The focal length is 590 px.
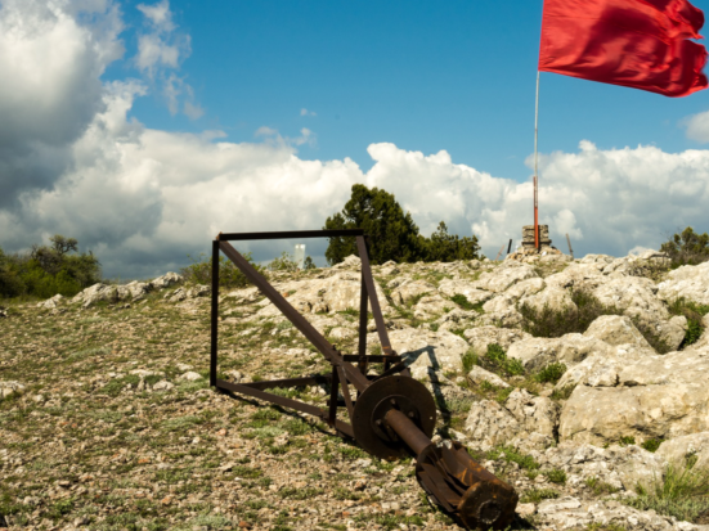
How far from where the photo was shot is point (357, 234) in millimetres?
9931

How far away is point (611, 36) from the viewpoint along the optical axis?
18671mm

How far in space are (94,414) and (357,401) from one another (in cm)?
498

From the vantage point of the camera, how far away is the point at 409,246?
38707 mm

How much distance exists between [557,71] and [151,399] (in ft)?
52.0

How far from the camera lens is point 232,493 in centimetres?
709

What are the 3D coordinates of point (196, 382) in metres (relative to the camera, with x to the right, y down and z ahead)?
(-2.78, 2.11, 11.25)

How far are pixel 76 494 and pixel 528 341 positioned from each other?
8.09 metres

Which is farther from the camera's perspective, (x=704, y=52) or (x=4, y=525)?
(x=704, y=52)

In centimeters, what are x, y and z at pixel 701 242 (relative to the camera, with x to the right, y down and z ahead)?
(1648, -108, 2577)

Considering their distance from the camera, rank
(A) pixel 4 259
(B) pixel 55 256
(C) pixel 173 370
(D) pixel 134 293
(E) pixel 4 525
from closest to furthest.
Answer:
(E) pixel 4 525 < (C) pixel 173 370 < (D) pixel 134 293 < (A) pixel 4 259 < (B) pixel 55 256

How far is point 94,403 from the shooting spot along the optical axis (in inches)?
419

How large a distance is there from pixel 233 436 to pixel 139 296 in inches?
608

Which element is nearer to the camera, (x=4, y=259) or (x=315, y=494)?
(x=315, y=494)

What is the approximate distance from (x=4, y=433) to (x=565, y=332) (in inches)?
423

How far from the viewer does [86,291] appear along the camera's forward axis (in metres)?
23.3

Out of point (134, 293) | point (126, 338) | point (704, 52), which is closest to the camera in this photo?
point (126, 338)

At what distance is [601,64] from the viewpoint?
18681 mm

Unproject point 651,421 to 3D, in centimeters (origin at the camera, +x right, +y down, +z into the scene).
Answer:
(433, 227, 809)

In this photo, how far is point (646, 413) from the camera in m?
8.18

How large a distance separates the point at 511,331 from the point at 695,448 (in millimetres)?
5631

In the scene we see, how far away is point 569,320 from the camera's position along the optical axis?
13.5 meters

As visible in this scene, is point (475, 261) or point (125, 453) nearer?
point (125, 453)
